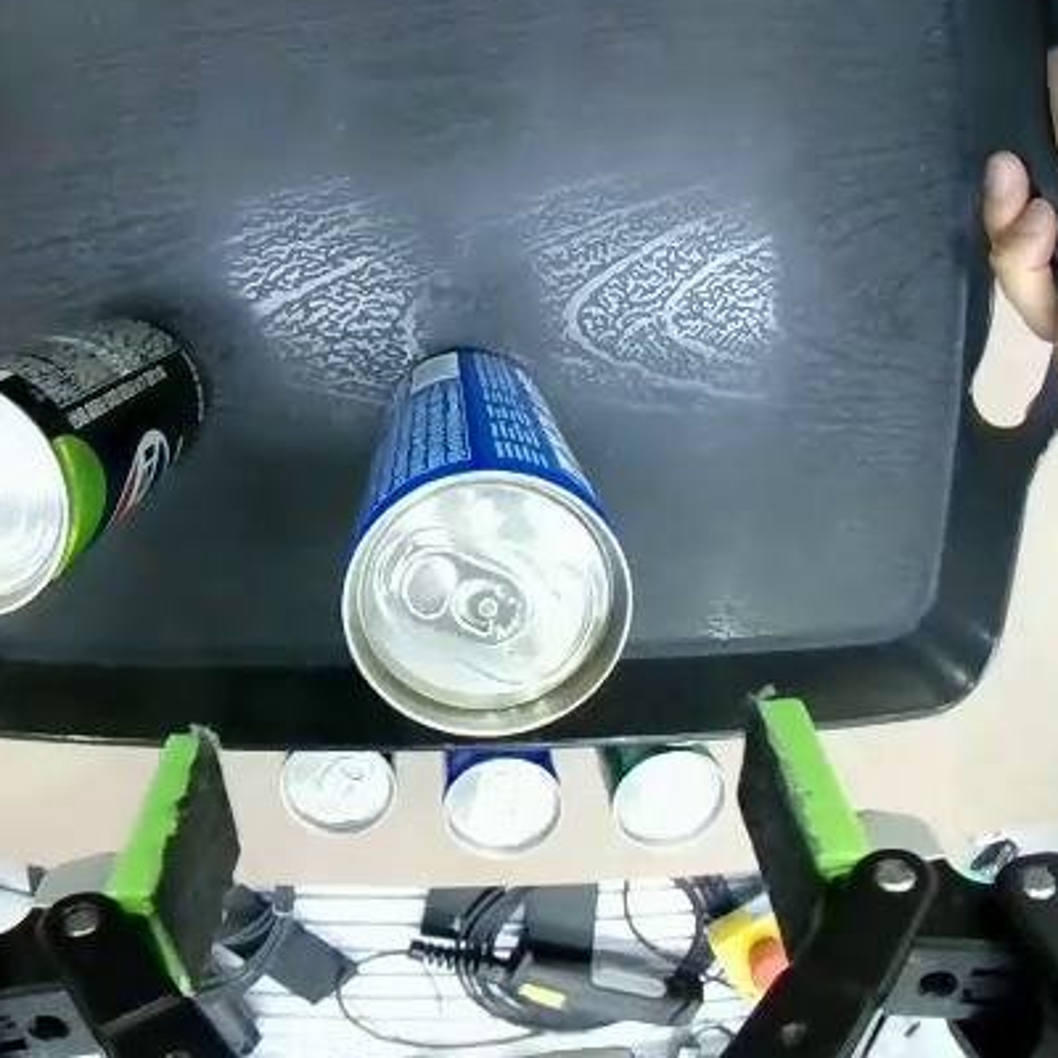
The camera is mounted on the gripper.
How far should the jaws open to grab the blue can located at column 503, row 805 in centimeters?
5.0 centimeters
